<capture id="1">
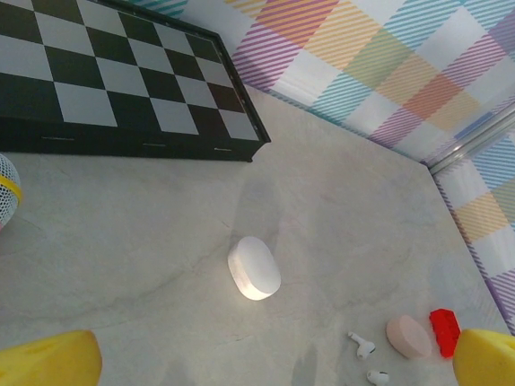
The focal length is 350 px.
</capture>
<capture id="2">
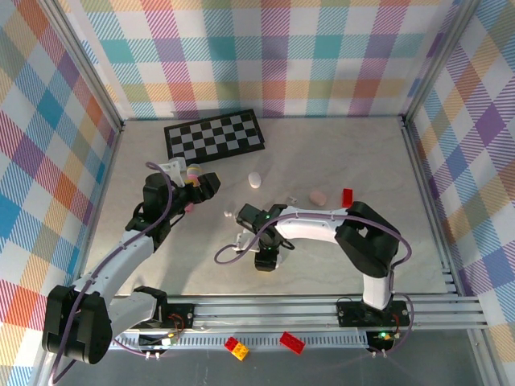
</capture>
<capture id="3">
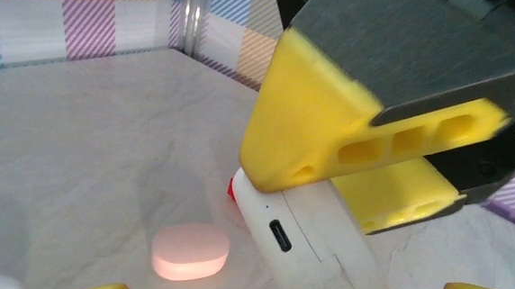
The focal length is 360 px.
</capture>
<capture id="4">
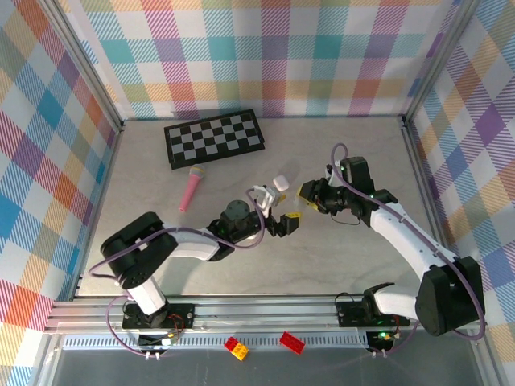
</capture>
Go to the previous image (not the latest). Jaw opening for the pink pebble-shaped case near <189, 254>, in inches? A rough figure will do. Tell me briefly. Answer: It's about 2in across.
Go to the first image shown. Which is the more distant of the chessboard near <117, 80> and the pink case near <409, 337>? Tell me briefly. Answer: I think the pink case.
